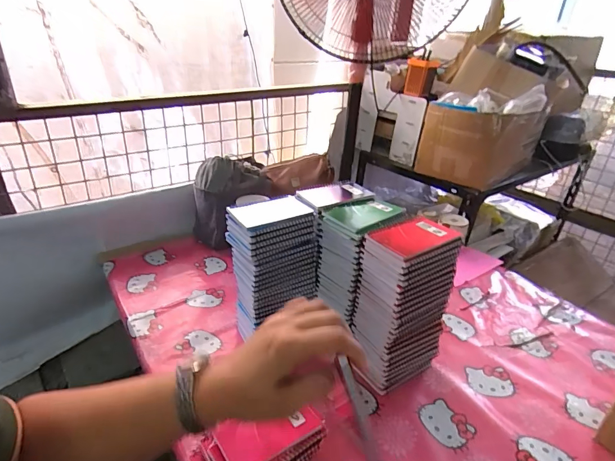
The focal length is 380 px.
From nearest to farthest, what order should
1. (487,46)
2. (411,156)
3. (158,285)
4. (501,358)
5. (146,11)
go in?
(501,358)
(158,285)
(487,46)
(411,156)
(146,11)

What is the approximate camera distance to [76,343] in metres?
0.996

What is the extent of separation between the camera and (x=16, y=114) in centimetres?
76.9

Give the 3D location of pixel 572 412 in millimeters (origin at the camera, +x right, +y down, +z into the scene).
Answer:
(448, 310, 685)

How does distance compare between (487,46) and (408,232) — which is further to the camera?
(487,46)

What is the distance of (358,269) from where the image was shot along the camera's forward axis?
653 millimetres

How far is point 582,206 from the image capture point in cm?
165.0

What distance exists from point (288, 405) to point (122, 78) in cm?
154.4

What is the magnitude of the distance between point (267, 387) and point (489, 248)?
1131 millimetres

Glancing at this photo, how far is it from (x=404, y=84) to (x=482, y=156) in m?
0.361

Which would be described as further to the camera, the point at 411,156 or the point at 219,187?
the point at 411,156

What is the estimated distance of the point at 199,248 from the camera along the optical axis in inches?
41.71

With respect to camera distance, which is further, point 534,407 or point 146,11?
point 146,11

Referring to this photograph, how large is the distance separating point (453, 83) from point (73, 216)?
1.152 metres

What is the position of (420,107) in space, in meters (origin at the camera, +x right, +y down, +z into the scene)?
(0.346, -0.382, 1.220)

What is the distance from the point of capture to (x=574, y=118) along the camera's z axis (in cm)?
138.0

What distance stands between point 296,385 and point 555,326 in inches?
31.65

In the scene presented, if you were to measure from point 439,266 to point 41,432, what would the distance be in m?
0.537

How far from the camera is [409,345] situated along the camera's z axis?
2.171ft

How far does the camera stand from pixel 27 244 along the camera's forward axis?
34.89 inches

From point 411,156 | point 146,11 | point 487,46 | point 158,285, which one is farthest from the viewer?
point 146,11

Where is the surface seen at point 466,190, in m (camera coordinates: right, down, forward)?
(0.447, -0.112, 1.121)

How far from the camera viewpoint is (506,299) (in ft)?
3.133
